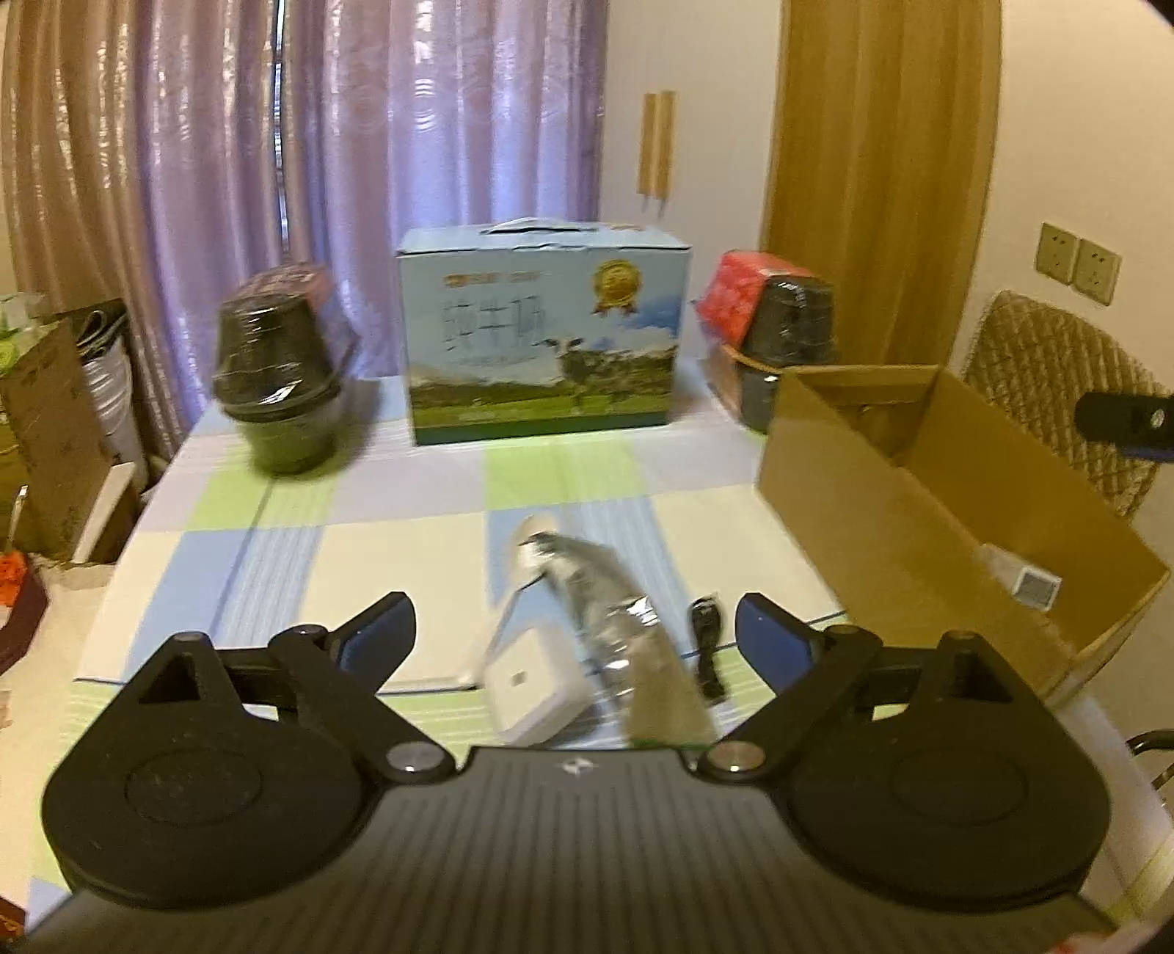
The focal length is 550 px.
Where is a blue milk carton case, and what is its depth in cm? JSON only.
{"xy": [544, 335], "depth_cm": 50.9}
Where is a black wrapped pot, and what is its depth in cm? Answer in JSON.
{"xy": [279, 386], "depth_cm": 41.7}
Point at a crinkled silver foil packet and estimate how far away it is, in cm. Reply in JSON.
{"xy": [624, 624], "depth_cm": 30.8}
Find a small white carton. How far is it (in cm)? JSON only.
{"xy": [1032, 584], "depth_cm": 30.1}
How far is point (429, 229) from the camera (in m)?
0.506
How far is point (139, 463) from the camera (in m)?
1.090
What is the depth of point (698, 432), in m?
0.599
